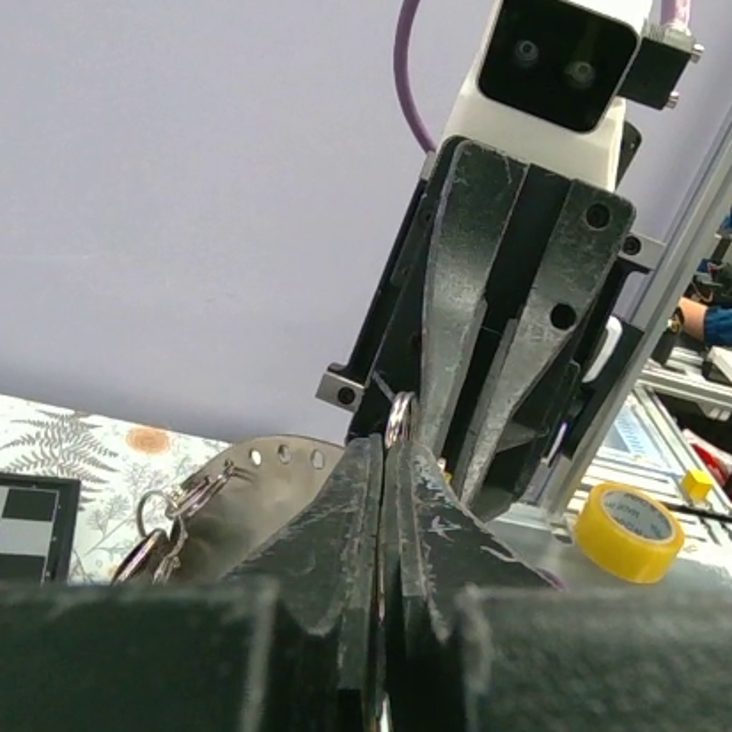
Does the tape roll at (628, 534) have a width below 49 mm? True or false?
False.
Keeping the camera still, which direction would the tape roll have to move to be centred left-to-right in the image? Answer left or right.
left
